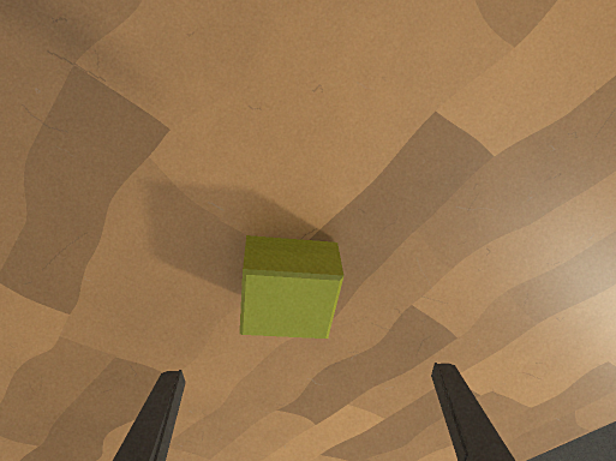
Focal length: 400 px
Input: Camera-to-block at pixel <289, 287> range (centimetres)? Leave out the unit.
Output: 15.1
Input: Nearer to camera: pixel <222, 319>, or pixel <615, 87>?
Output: pixel <615, 87>
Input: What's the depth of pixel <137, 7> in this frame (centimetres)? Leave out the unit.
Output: 11.7
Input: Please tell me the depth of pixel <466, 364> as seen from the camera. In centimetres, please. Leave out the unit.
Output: 22.4
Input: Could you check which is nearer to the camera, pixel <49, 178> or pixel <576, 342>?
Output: pixel <49, 178>
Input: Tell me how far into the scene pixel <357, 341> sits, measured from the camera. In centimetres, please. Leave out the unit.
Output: 20.8
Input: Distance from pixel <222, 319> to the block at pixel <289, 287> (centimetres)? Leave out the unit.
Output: 5.9
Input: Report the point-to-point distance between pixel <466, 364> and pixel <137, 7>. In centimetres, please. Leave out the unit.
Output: 22.3
